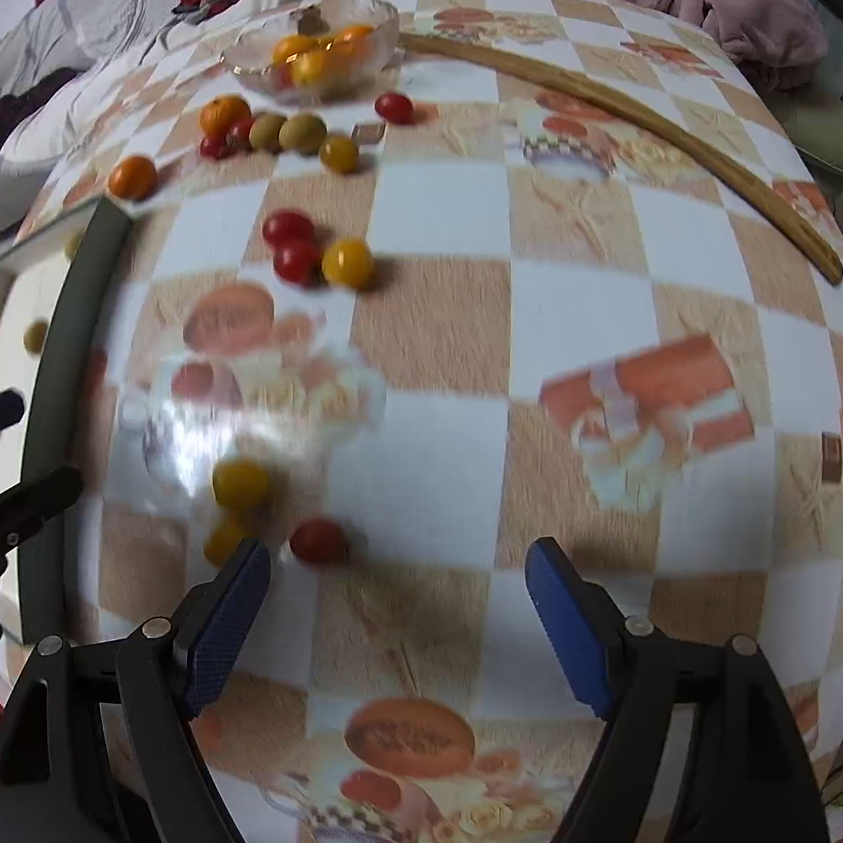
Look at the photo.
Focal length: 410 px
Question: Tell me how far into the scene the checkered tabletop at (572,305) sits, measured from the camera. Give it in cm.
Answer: Its depth is about 15.2 cm.

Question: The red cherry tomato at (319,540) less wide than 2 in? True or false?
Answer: True.

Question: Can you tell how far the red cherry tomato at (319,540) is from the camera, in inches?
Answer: Roughly 5.4 in.

